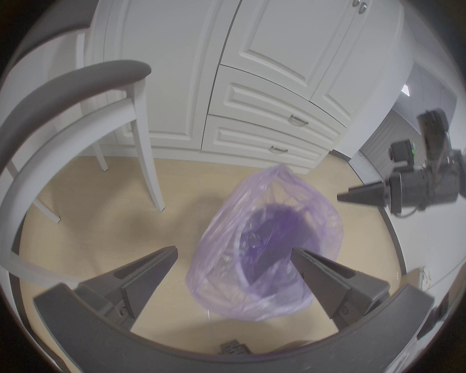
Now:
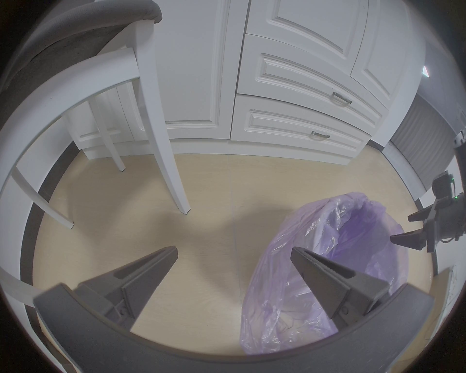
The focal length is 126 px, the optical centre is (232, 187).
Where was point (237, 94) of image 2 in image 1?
[208, 114]
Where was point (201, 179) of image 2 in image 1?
[174, 182]
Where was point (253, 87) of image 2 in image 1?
[222, 110]
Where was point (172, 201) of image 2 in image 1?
[150, 200]
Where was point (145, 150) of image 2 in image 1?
[126, 153]
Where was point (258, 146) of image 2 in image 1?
[225, 156]
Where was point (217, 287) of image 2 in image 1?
[185, 269]
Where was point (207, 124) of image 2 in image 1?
[182, 137]
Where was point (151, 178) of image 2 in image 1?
[132, 179]
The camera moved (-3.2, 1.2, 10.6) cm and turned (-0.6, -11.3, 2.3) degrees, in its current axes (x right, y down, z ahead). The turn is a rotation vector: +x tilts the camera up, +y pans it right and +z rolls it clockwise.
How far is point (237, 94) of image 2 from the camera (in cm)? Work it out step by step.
In image 1: (208, 114)
Lens distortion: too large to triangulate
Depth by eye ≈ 34.4 cm
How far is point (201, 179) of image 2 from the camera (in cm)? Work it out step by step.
In image 1: (174, 182)
Lens distortion: small
Without the rotation = (174, 182) rotated by (0.6, 11.3, -2.3) degrees = (202, 183)
Parallax in y = 183 - 179 = 4 px, too small to triangulate
Depth by eye ≈ 46.2 cm
